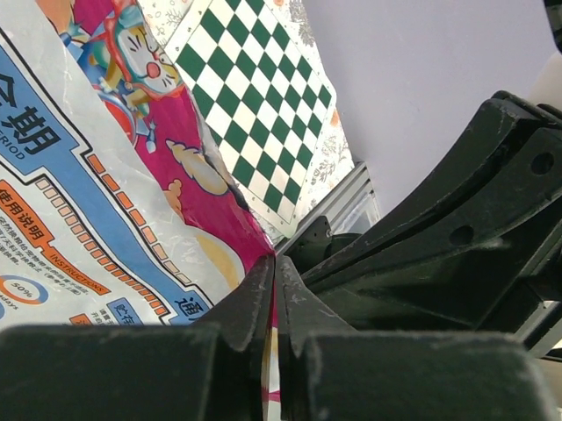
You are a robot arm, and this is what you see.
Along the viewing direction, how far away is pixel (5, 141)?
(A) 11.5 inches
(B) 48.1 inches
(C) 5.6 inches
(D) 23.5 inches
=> (C)
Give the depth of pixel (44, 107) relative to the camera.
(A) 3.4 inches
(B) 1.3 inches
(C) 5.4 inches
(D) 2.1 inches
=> (C)
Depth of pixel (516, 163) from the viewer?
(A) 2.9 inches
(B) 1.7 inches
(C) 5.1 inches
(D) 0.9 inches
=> (C)
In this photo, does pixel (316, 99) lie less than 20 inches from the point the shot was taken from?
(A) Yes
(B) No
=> (B)
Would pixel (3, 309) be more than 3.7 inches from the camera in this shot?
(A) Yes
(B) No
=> (A)
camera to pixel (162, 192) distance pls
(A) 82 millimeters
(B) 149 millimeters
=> (B)
